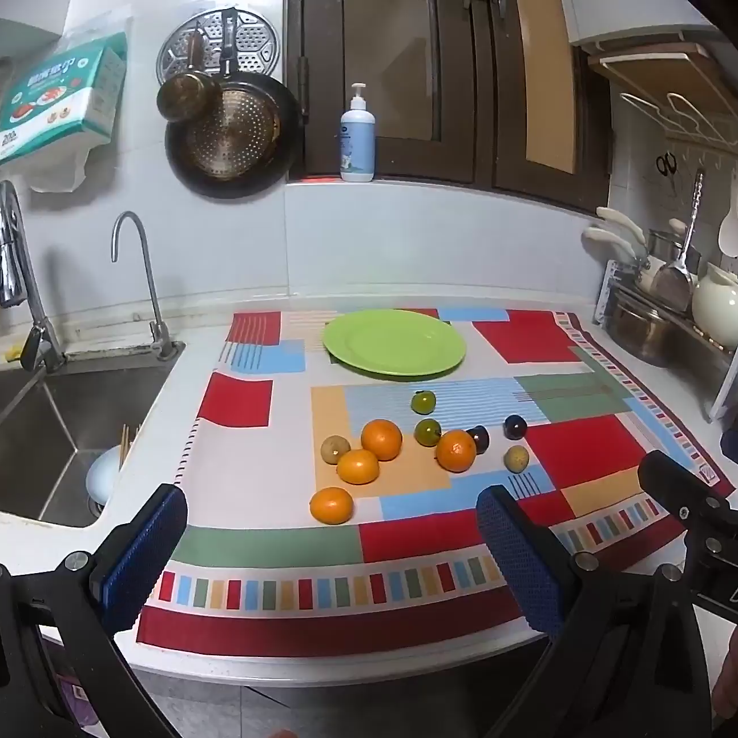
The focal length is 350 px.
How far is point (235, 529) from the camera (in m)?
0.272
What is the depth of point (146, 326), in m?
0.604
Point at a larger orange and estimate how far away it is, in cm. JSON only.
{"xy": [454, 452], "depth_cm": 31.0}
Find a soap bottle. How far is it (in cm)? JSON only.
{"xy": [356, 129], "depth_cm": 46.5}
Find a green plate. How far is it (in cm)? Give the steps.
Location: (381, 341)
Edge pixels: (323, 342), (464, 342)
Span in the image = 464 - 323 = 141 px
Real span ~ 21.9 cm
Distance from the camera = focal length * real span / span in the image = 350 * 21.9 / 141 = 54.4 cm
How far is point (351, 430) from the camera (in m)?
0.379
